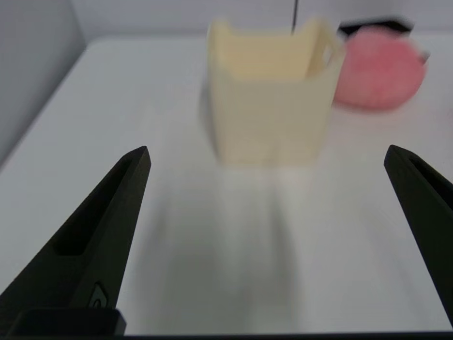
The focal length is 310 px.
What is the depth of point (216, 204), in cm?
31.3
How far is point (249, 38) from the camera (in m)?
0.33
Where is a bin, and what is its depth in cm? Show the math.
Location: (274, 70)
Edges: (275, 33), (277, 164)
Size in the image = sqrt((277 - 275)^2 + (164 - 33)^2) = 131 px
True size: about 14.0 cm
Depth = focal length * true size / size in the image = 310 * 14.0 / 131 = 33.1 cm
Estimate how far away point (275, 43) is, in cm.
33.2
